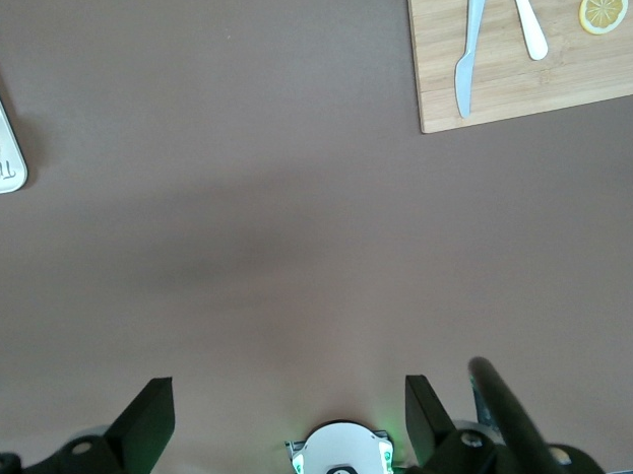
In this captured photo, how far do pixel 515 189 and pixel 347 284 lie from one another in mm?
290

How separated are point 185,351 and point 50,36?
498 millimetres

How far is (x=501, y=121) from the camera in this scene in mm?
554

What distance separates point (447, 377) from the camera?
2.240 ft

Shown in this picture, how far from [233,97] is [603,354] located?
0.741 metres

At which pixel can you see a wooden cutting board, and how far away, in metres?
[557,79], 0.530 metres

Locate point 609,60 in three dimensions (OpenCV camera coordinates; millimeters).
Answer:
(391, -236, 523)

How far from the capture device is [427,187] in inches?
22.88

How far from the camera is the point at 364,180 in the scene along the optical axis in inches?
22.73

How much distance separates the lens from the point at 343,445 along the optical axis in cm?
67.5

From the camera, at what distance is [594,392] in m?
0.699

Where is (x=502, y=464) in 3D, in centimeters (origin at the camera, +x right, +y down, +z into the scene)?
(4.8, 5.9, 10.0)

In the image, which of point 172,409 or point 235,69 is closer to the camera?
point 172,409

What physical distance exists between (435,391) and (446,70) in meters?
0.525

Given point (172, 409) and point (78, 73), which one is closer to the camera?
point (172, 409)

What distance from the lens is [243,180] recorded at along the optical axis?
1.882 feet

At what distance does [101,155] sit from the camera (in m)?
0.559

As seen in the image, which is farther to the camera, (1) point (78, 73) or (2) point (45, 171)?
(2) point (45, 171)
